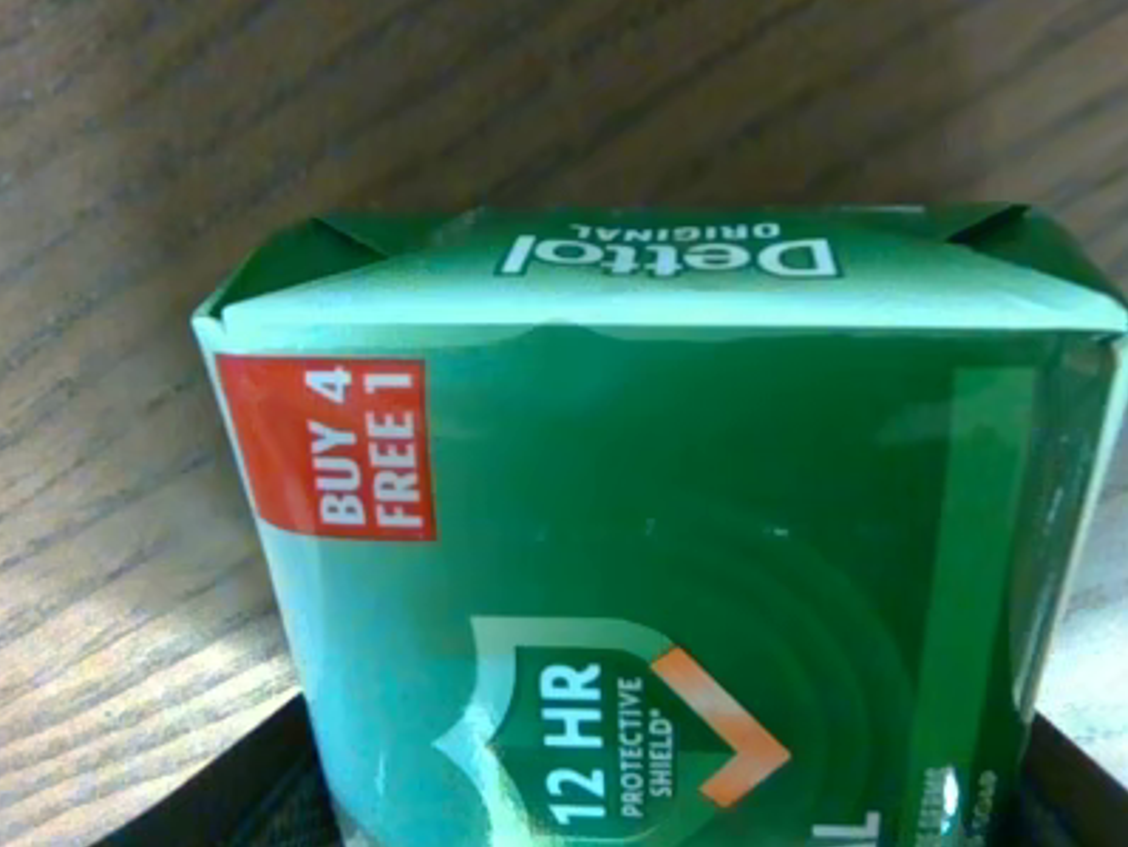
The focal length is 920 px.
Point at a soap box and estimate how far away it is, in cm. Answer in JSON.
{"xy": [670, 451], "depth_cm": 5.4}
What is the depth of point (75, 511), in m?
0.09
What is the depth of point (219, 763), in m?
0.07
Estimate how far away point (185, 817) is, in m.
0.06
